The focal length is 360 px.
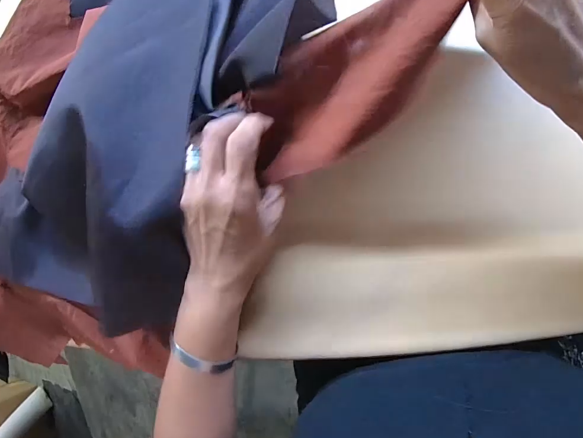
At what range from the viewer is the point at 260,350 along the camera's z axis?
310mm

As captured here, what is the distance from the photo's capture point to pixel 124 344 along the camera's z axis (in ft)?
1.128

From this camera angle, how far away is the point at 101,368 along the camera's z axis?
5.074 ft

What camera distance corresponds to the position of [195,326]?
249mm

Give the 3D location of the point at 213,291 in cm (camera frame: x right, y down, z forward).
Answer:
(-5.5, 4.8, 24.3)

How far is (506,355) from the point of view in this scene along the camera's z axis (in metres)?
0.238

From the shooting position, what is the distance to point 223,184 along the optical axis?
0.710 feet

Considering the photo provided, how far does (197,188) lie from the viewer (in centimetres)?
22.4

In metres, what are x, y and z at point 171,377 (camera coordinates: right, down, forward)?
(-0.105, 0.124, 0.268)

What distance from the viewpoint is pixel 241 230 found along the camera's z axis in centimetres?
23.1

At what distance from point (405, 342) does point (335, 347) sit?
0.058 meters

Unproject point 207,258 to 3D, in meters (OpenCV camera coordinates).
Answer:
(-0.057, 0.025, 0.239)

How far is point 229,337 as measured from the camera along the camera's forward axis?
0.258 meters

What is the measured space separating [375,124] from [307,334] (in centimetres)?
18.4
